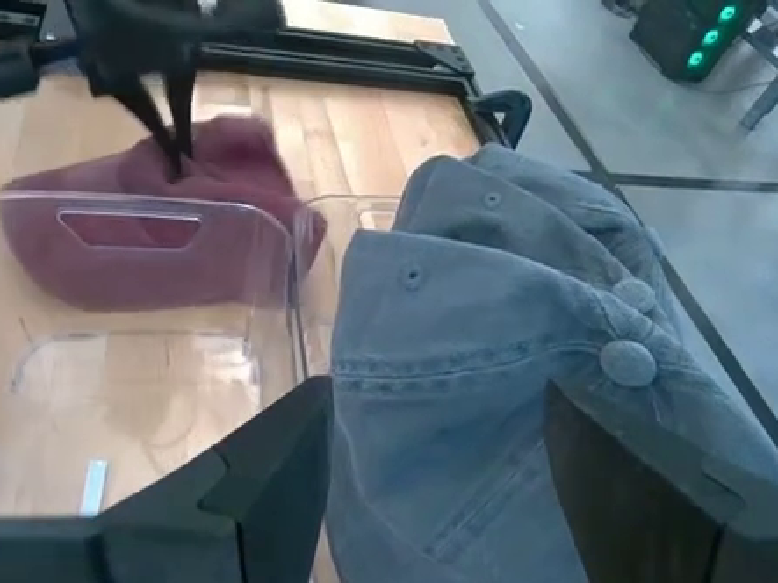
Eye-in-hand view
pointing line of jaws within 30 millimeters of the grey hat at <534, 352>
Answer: no
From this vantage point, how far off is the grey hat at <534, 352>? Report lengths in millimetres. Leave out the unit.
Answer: 184
